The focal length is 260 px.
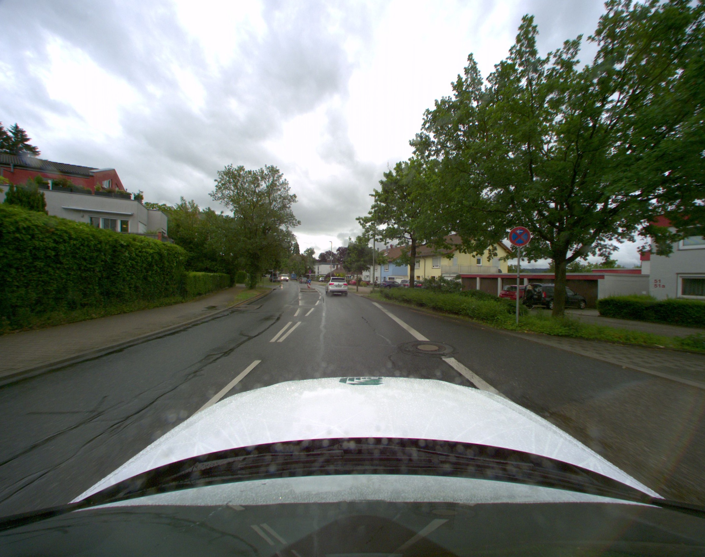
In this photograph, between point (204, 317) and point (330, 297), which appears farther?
point (330, 297)

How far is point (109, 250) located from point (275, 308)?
6.70 meters

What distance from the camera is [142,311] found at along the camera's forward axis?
11.2 m

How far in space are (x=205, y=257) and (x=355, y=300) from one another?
83.0 ft

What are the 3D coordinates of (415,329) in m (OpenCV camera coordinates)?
(1.69, 1.51, 7.62)

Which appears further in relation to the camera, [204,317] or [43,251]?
[204,317]

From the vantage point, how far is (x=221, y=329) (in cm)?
800

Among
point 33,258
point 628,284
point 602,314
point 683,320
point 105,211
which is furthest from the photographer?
point 105,211

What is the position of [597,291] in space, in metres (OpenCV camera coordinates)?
(16.74, 1.03, 18.38)

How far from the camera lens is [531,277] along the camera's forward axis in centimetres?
2271

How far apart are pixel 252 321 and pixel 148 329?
292 centimetres

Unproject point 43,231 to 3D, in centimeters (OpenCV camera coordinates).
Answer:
(-859, -123, 722)

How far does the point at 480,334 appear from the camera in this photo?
7.02 m

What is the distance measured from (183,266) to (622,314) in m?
23.4

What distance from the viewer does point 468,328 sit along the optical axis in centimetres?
777

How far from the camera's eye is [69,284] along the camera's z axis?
27.0 ft

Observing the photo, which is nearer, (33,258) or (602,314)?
(33,258)

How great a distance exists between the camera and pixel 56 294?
7883 mm

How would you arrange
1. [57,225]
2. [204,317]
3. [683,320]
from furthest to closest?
[683,320] > [204,317] > [57,225]

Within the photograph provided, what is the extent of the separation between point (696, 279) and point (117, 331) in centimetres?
2646

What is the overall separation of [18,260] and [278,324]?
6640 millimetres

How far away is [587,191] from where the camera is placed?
7.24 metres

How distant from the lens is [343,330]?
763cm
